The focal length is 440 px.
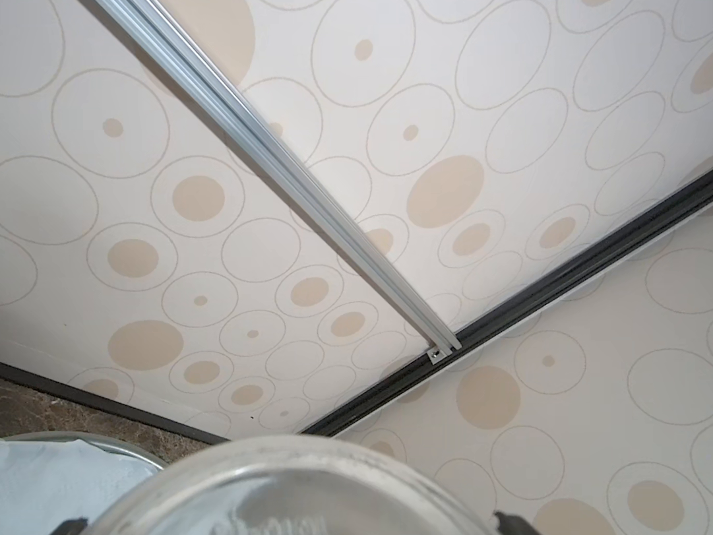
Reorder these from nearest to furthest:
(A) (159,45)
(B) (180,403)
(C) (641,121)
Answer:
(A) (159,45), (C) (641,121), (B) (180,403)

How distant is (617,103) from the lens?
620 mm

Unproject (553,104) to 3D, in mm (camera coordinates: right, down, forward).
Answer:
(228, -180, 583)

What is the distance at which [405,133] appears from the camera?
20.92 inches

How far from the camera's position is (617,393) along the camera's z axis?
723 millimetres

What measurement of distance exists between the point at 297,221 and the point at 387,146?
136 millimetres

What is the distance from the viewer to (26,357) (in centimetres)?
52.8

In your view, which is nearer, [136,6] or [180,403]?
[136,6]

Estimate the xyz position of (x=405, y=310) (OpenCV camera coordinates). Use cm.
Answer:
(7.0, 6.4, 70.2)

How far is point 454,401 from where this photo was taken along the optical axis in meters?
0.827

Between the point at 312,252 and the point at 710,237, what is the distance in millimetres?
617

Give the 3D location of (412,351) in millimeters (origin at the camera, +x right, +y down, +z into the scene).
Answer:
(98, 151, 848)

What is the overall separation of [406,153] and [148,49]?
0.307m

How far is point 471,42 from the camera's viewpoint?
489mm

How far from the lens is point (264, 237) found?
0.555 m

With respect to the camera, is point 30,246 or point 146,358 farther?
point 146,358

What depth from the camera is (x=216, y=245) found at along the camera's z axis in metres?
0.533

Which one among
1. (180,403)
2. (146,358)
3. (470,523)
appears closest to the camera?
(470,523)

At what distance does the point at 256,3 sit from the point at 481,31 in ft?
0.762

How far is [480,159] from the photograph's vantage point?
0.598 metres

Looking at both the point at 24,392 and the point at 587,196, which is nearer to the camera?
the point at 24,392

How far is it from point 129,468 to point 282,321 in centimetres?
42.0

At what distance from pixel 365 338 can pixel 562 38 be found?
469mm
